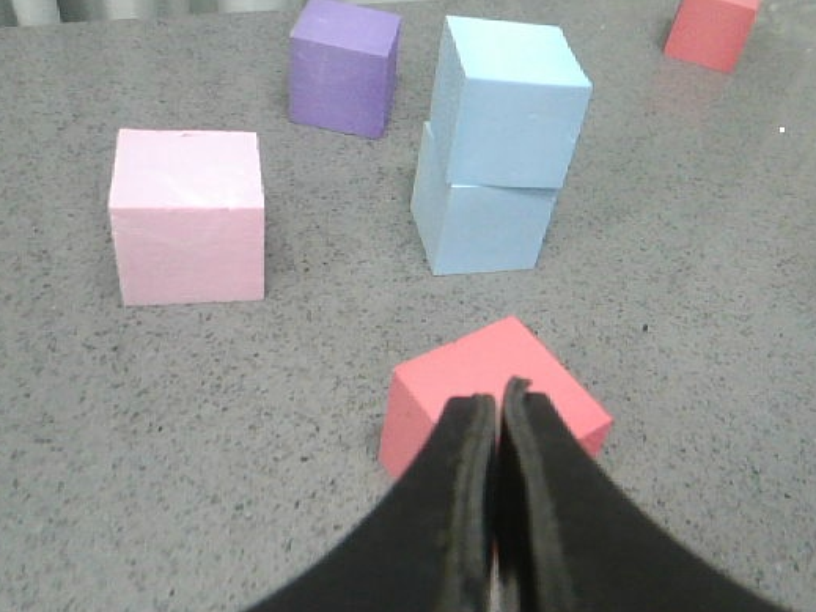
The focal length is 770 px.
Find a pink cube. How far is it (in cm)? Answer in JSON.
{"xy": [186, 205], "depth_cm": 33.4}
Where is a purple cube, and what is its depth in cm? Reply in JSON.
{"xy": [343, 44], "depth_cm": 46.8}
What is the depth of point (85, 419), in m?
0.317
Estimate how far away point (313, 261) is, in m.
0.410
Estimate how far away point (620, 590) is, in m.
0.067
